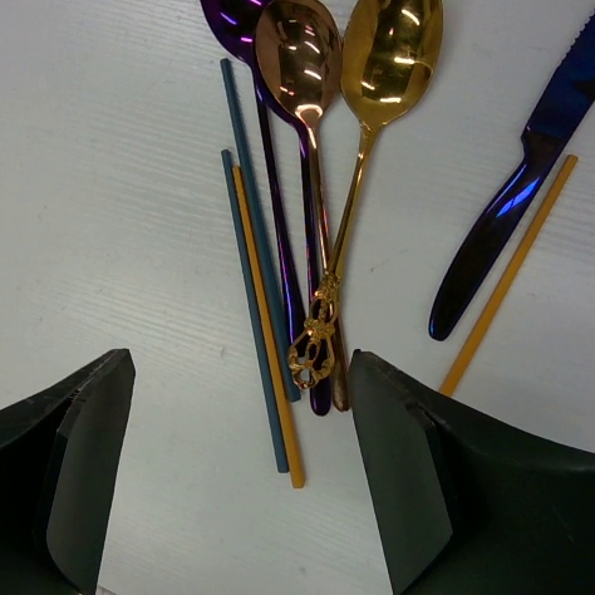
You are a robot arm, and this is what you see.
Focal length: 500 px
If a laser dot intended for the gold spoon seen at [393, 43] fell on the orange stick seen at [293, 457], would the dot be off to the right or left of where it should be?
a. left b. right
a.
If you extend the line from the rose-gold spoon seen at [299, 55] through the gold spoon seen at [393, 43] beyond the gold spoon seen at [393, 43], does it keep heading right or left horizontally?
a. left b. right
b.
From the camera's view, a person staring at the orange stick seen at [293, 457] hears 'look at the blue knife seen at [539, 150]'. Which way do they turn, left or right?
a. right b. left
a.
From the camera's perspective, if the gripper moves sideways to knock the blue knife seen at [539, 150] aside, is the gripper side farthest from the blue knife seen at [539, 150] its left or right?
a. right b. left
b.
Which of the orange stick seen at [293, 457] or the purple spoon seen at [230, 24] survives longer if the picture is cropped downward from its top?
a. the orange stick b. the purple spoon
a.
